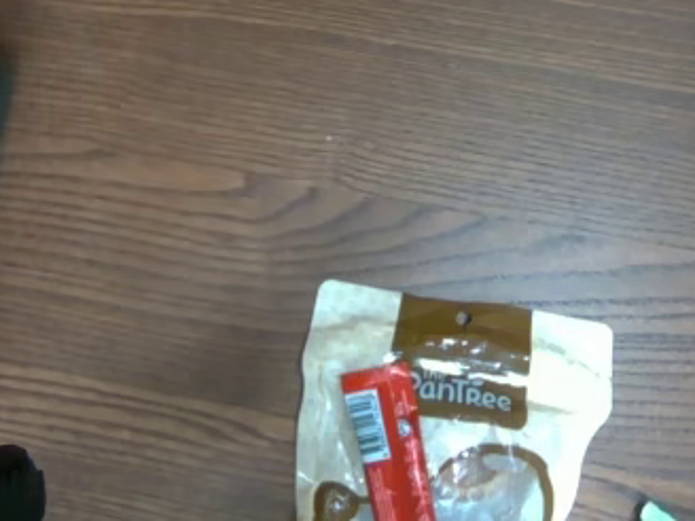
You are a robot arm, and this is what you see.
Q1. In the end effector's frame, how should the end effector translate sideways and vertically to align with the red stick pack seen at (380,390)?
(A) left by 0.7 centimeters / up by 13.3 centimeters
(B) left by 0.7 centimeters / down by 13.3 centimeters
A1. (B) left by 0.7 centimeters / down by 13.3 centimeters

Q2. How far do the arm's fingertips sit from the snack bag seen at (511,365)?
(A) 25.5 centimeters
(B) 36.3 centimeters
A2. (A) 25.5 centimeters

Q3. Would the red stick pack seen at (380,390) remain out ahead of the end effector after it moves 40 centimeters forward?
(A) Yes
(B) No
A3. (B) No

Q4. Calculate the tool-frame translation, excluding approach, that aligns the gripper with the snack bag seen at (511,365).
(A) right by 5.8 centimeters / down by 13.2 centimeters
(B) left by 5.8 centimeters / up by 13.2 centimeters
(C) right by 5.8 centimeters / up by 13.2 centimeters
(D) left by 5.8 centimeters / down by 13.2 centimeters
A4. (A) right by 5.8 centimeters / down by 13.2 centimeters

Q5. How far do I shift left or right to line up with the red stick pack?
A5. Left by 0.7 centimeters.

